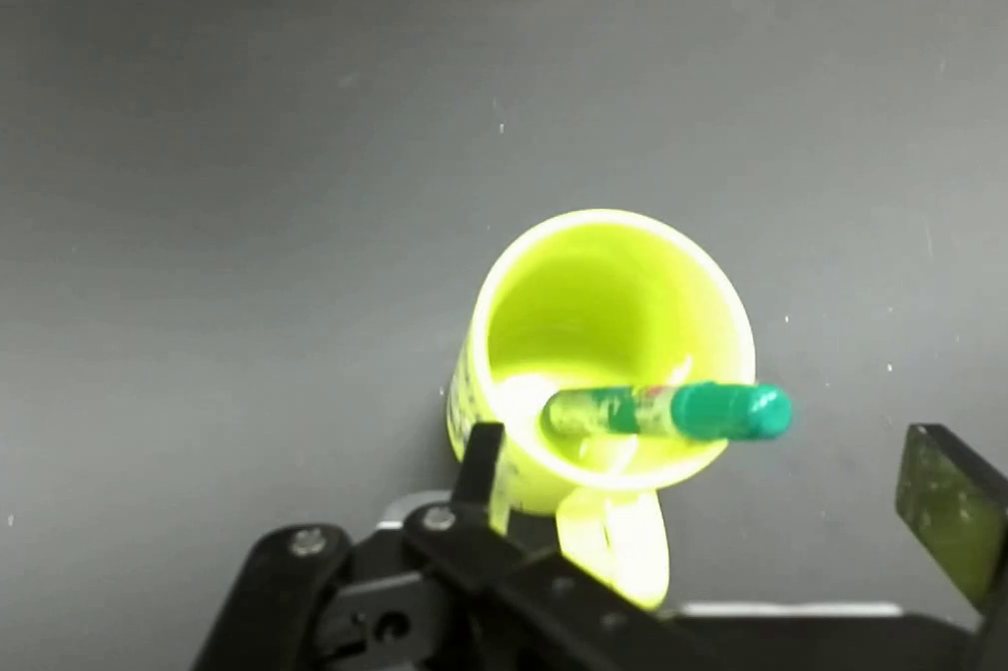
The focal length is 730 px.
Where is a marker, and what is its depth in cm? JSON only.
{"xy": [667, 412], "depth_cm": 19.5}
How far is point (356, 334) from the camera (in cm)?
28.7
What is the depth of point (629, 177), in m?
0.339
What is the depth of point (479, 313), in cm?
19.3
